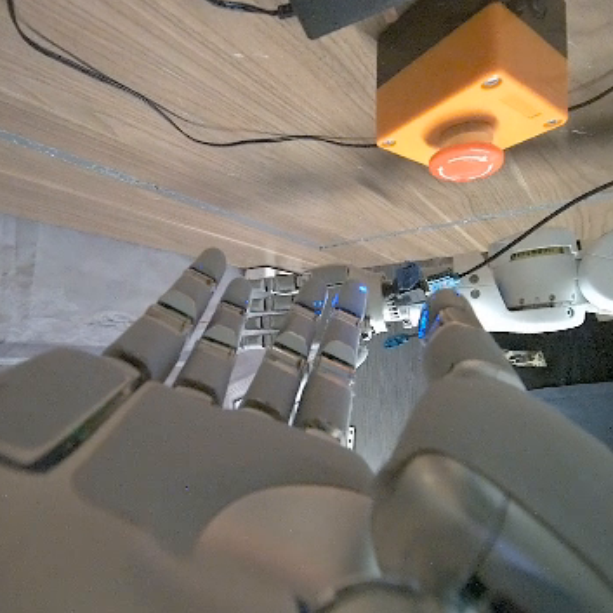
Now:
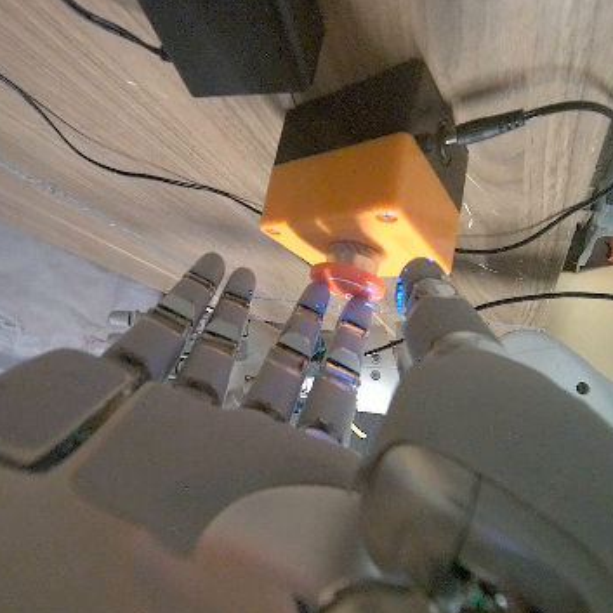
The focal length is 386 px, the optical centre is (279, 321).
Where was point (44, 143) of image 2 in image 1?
[154, 141]
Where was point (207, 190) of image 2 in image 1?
[295, 139]
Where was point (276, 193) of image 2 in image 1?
[385, 108]
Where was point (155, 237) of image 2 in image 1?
[241, 207]
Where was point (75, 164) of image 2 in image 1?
[178, 153]
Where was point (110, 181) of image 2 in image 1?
[206, 161]
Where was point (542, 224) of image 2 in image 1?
out of view
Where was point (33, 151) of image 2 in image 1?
[144, 153]
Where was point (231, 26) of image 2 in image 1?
out of view
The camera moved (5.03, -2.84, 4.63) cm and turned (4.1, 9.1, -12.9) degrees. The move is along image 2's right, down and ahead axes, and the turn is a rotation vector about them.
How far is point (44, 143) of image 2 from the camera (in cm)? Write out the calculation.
Match in image 1: (154, 141)
Lens distortion: small, but non-square pixels can throw off triangulation
Depth by eye ~ 31.5 cm
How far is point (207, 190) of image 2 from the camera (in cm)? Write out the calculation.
Match in image 1: (295, 139)
Lens distortion: small, but non-square pixels can throw off triangulation
Depth by eye ~ 32.6 cm
